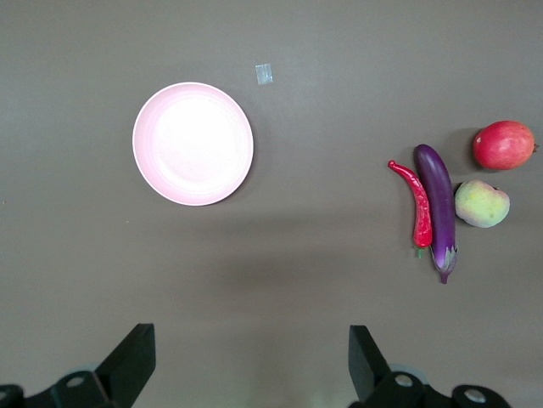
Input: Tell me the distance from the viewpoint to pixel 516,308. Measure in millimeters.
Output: ~605 millimeters.
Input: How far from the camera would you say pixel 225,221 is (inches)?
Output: ~22.9 inches.
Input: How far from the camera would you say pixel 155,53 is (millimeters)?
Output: ~531 millimeters.
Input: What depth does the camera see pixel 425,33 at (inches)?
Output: ~20.4 inches.
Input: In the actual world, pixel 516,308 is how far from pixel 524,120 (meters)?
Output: ~0.339 meters.
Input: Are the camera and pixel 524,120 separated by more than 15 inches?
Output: Yes.
